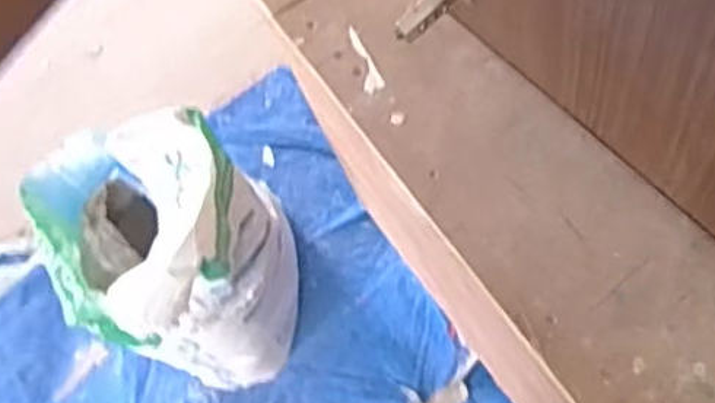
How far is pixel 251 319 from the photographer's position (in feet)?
4.14

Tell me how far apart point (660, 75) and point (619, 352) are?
0.24 meters

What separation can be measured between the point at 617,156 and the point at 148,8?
1.25m

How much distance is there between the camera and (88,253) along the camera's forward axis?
1.17m

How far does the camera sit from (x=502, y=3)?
0.64 m

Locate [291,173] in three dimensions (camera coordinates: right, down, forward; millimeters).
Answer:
(-111, -53, 1555)

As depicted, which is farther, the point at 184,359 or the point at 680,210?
the point at 184,359

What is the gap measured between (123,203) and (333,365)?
1.366 feet

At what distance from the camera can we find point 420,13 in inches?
25.89

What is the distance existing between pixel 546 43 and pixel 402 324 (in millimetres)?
857

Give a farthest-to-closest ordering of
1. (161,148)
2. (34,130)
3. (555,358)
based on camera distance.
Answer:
(34,130)
(161,148)
(555,358)

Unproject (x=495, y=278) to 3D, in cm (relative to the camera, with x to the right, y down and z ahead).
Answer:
(11.2, 6.2, 68.5)

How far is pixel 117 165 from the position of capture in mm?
1166

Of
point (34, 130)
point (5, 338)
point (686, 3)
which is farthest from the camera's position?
point (34, 130)

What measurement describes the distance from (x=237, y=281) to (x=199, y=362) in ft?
0.58

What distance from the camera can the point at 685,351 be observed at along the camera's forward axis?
638mm

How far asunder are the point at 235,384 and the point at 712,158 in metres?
1.04

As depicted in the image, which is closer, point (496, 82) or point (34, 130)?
point (496, 82)

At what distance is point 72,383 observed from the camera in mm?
1496

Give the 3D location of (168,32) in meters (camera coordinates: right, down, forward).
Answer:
(-0.360, -0.334, 1.733)

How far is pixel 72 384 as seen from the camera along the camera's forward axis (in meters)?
1.50

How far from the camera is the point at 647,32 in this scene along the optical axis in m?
0.48

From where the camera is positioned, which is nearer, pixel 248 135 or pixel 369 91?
pixel 369 91
